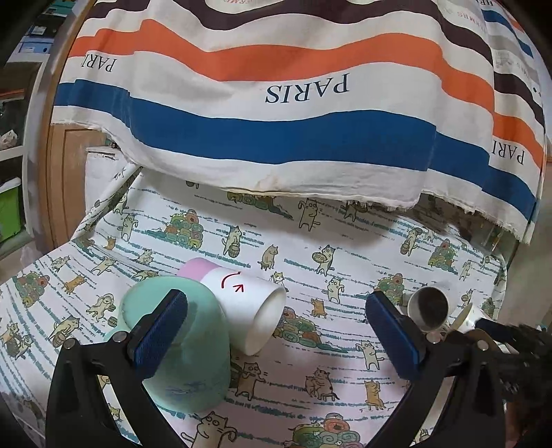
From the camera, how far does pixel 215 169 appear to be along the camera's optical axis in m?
0.257

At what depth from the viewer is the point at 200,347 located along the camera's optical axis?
4.19 inches

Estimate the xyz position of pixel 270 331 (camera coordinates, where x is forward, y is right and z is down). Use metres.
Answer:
(0.225, -0.005, 0.117)

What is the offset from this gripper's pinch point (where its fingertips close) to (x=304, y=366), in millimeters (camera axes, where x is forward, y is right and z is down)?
(64, 33, 113)

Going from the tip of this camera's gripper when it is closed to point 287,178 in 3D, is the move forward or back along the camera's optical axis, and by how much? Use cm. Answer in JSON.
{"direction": "forward", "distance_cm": 11.0}

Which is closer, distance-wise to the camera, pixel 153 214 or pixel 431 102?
pixel 431 102

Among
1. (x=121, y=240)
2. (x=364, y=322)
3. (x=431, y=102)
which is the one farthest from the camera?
(x=121, y=240)

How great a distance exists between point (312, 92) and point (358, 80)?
6.8 centimetres

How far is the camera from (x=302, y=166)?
23.1 centimetres

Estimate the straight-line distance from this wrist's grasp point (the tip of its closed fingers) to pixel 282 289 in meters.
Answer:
0.084

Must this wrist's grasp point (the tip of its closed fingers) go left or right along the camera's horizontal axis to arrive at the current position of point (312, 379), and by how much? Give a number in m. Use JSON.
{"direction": "right", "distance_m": 0.039}

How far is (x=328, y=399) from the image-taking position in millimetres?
156

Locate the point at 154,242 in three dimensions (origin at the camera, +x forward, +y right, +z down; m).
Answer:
(0.339, -0.218, 0.022)

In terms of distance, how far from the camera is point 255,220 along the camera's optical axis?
0.344 meters

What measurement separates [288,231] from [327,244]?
0.068 m

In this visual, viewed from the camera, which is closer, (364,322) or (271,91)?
(271,91)

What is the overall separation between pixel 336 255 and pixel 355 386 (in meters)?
0.218

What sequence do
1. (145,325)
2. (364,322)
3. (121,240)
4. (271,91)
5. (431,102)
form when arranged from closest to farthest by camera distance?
(145,325) → (431,102) → (271,91) → (364,322) → (121,240)

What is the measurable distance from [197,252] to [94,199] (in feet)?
0.787

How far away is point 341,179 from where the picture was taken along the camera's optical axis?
223 millimetres

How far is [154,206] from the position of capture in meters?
0.344

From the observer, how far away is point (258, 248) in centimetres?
35.1

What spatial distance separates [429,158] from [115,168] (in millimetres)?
533

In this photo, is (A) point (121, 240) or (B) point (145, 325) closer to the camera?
(B) point (145, 325)

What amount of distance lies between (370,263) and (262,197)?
21.8cm

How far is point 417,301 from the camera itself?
312mm

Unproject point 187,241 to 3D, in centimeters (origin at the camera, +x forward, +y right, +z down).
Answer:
(34.9, -15.3, 2.0)
